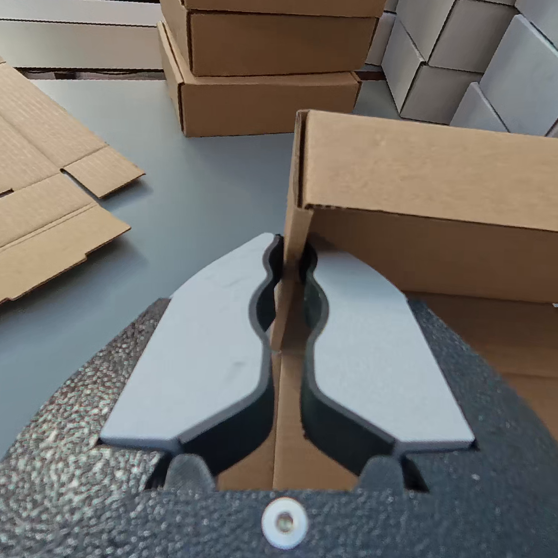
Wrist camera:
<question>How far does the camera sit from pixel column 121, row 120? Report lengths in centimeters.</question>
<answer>30.0cm</answer>
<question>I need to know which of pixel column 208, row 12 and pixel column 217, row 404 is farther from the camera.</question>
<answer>pixel column 208, row 12</answer>
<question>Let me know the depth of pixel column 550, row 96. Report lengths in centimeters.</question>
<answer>22.9cm</answer>
